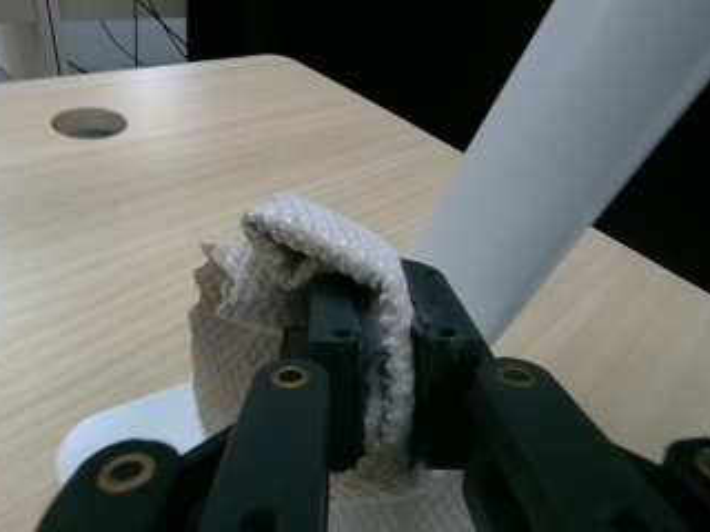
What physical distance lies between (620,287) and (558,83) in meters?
0.247

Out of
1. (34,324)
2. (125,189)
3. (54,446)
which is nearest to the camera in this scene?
(54,446)

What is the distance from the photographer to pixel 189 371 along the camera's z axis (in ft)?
0.659

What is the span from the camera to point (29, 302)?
209 mm

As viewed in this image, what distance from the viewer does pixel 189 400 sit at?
175 mm

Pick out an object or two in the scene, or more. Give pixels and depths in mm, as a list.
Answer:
- wadded cloth [309,275]: 102 mm

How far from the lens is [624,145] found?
0.369 ft

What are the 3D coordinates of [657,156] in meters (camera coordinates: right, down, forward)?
(0.554, -0.201, 0.901)

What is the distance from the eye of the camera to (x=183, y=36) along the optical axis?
5.201 feet

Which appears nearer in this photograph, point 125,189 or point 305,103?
point 125,189

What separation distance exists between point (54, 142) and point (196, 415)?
0.782ft

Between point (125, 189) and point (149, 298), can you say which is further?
point (125, 189)

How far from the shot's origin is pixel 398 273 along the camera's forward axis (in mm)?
95

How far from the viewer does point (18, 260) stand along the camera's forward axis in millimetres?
226

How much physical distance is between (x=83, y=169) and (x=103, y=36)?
218.2 cm

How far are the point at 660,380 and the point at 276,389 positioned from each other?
10.43 inches

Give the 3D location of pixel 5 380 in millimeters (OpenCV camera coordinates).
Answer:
(-135, 44, 180)

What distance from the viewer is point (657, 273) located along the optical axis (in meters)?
0.345
